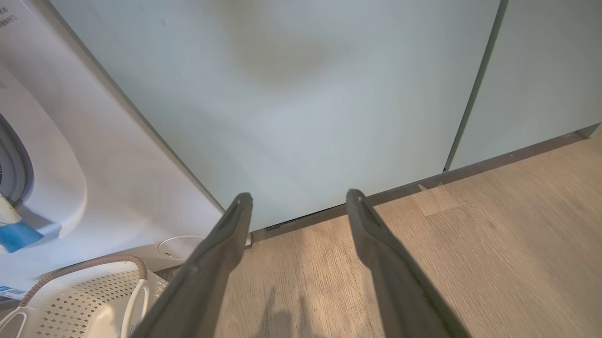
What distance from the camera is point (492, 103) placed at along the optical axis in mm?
351

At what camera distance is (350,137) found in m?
0.338

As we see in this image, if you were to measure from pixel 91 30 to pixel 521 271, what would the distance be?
2.247 feet

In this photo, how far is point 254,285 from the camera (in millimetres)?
484

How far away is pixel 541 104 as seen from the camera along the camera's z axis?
1.236 feet

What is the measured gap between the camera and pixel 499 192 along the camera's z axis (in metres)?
0.504

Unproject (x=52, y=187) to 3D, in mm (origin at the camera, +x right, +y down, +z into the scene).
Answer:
(-354, 23, 307)

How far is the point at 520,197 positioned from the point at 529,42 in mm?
353

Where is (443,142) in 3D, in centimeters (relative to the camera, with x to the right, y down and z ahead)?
(24.8, -4.8, 39.6)

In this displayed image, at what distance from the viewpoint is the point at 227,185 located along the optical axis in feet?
1.164

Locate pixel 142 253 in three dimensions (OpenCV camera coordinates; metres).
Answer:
(-0.314, 0.166, 0.446)

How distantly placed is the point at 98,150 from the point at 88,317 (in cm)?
50.3

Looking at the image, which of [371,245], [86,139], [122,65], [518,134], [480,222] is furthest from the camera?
[480,222]

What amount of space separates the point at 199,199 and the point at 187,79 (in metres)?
0.202

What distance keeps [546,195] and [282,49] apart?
2.058 feet

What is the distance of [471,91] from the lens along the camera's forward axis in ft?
1.060

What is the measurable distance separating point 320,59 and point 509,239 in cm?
50.3

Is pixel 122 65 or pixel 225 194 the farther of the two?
pixel 225 194

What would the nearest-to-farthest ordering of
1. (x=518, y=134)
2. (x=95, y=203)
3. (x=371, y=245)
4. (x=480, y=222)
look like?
1. (x=371, y=245)
2. (x=95, y=203)
3. (x=518, y=134)
4. (x=480, y=222)

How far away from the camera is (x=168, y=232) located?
0.412 meters

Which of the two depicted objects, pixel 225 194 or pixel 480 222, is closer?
pixel 225 194

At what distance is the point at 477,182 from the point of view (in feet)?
1.743

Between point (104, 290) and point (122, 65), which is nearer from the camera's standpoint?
point (122, 65)
